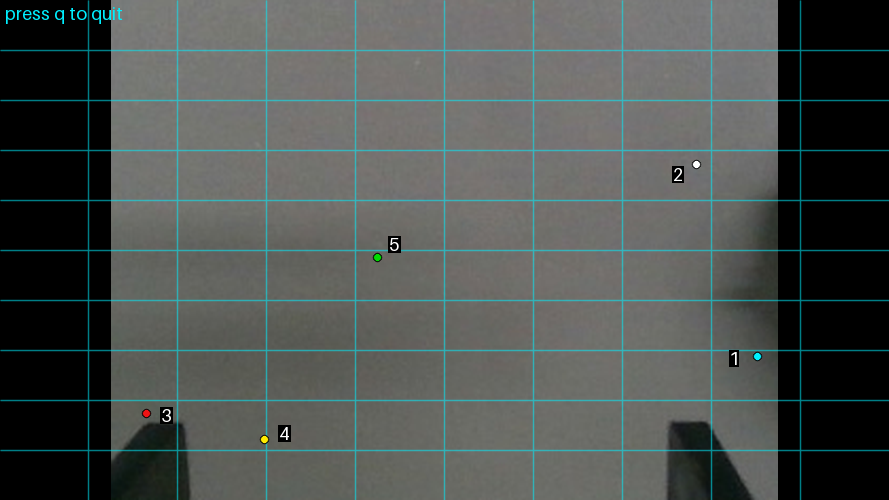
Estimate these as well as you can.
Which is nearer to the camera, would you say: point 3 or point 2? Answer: Point 2
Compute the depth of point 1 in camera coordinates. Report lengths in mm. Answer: 583 mm
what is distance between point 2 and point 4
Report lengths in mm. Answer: 375 mm
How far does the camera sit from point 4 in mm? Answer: 636 mm
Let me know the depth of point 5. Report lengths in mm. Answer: 583 mm
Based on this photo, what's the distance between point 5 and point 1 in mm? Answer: 278 mm
